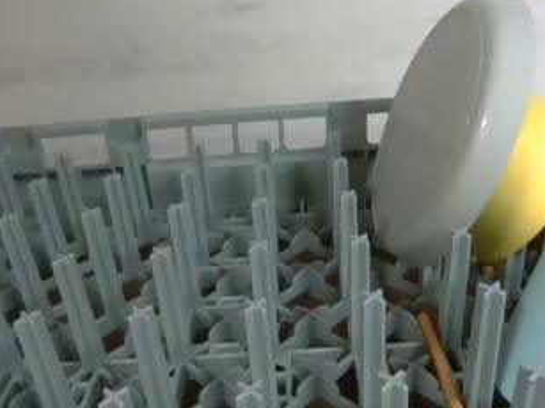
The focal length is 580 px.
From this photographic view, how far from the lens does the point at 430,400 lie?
31.1cm

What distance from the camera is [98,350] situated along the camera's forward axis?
13.78 inches

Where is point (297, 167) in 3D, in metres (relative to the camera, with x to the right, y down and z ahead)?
(0.022, -0.031, 0.512)

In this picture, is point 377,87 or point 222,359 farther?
point 377,87

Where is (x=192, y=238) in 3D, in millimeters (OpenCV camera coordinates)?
(-61, 27, 445)

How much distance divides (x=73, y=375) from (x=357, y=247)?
188 millimetres

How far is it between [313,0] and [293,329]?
0.330 metres

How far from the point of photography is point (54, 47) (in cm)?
58.2

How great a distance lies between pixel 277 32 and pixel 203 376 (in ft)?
1.176

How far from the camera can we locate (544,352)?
10.32 inches

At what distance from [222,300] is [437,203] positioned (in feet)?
0.535

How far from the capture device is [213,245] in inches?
18.79

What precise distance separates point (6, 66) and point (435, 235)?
468mm

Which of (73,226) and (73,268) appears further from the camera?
(73,226)

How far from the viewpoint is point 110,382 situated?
0.338 metres

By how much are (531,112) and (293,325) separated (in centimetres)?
19.7

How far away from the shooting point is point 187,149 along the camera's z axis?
0.528 meters

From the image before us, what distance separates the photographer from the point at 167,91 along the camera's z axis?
59.7cm

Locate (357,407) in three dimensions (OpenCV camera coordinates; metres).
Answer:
(0.046, 0.109, 0.300)

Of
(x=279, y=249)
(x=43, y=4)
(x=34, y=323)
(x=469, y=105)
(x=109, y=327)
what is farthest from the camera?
(x=43, y=4)

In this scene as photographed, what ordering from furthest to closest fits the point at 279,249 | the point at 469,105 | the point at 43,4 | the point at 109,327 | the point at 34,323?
the point at 43,4, the point at 279,249, the point at 109,327, the point at 469,105, the point at 34,323

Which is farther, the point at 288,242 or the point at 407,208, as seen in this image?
the point at 288,242

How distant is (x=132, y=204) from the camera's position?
500mm
